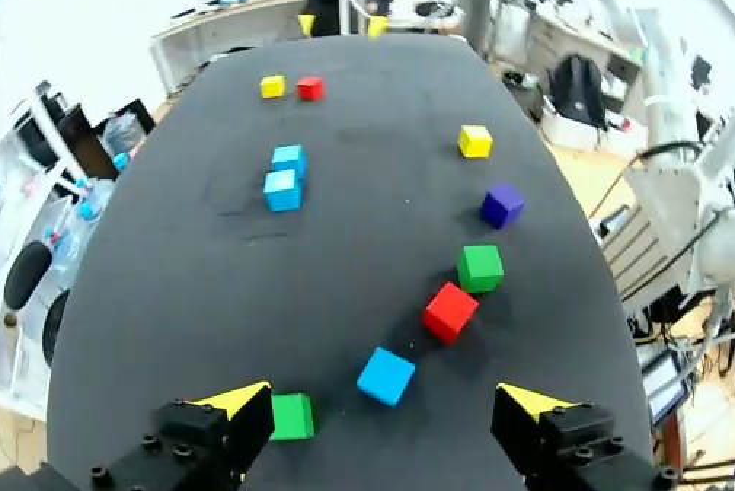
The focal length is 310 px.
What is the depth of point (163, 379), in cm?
21.5
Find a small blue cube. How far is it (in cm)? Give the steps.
Pixel: (386, 375)
Edges: (375, 397), (395, 356)
Size in the image = sqrt((395 - 375)**2 + (397 - 356)**2) = 46 px
Real size ~ 3.1 cm
Distance from the camera = focal length * real size / size in the image = 310 * 3.1 / 46 = 20.9 cm
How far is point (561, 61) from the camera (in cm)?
125.5
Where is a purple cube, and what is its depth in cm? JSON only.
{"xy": [502, 204], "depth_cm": 27.3}
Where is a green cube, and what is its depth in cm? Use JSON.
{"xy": [291, 411], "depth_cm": 18.5}
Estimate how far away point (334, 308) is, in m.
0.25
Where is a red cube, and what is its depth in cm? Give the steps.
Pixel: (450, 309)
Edges: (432, 301), (465, 325)
Size in the image = sqrt((465 - 432)**2 + (325 - 301)**2) = 41 px
Real size ~ 3.0 cm
Distance from the camera = focal length * real size / size in the image = 310 * 3.0 / 41 = 22.7 cm
